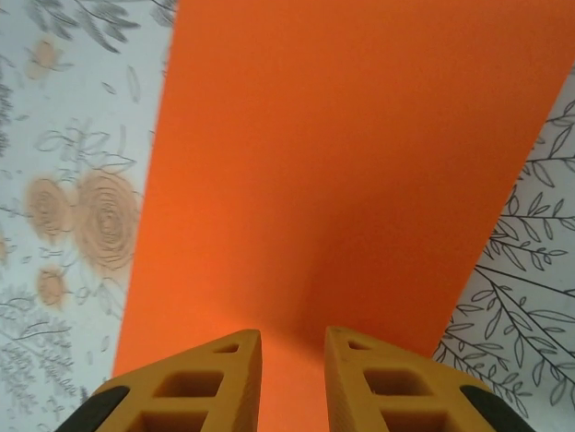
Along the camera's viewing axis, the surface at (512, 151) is 8 cm out.
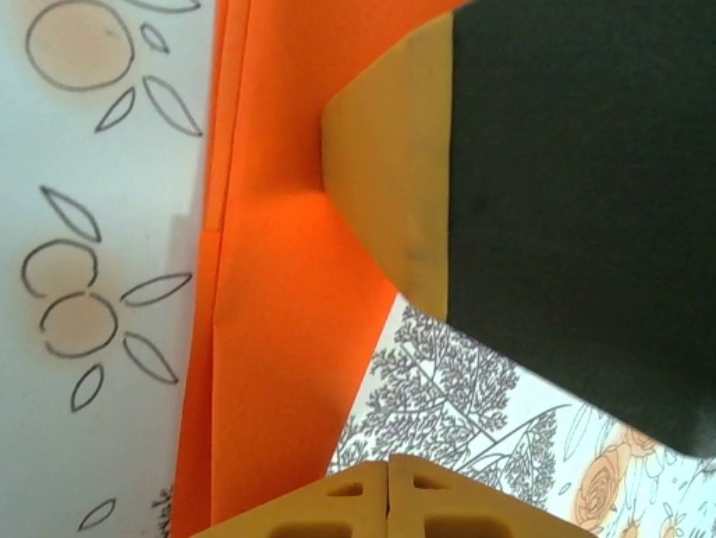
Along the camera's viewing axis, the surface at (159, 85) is 8 cm out.
